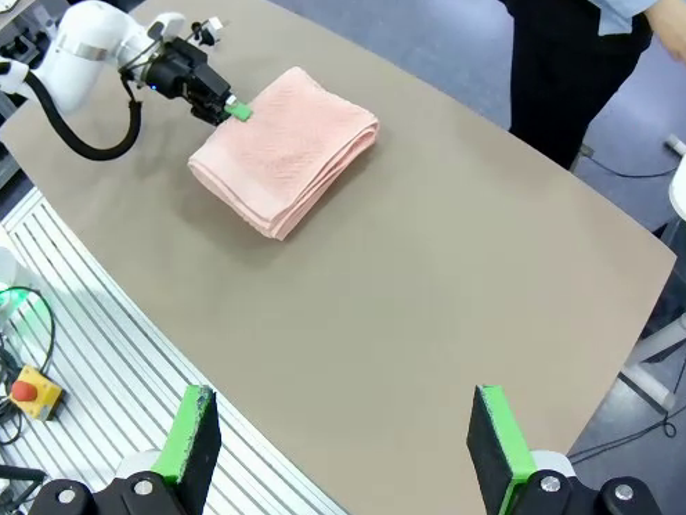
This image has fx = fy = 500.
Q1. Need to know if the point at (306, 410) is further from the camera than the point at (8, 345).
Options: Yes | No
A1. No

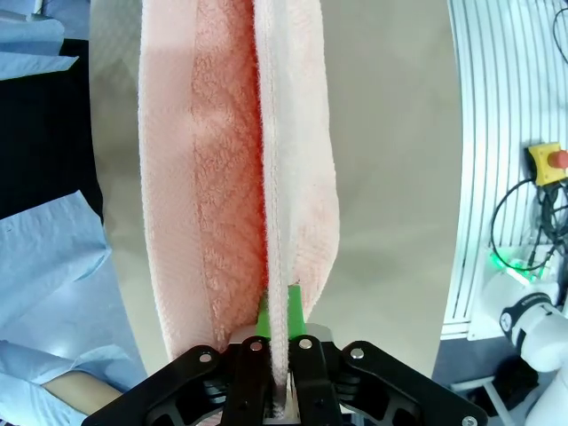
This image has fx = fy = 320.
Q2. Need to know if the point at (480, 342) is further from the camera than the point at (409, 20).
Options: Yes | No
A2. Yes

